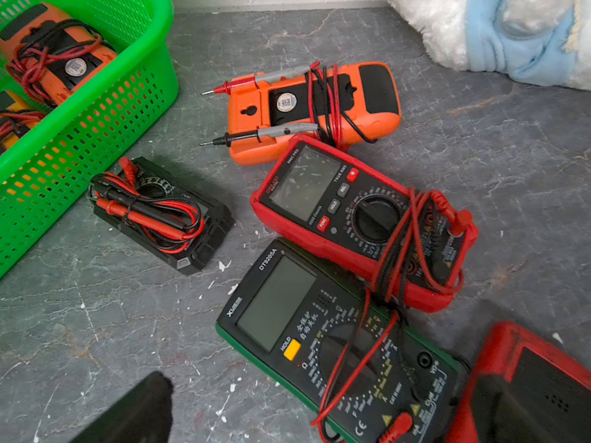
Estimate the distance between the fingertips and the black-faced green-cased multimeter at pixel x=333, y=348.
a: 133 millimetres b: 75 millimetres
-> a
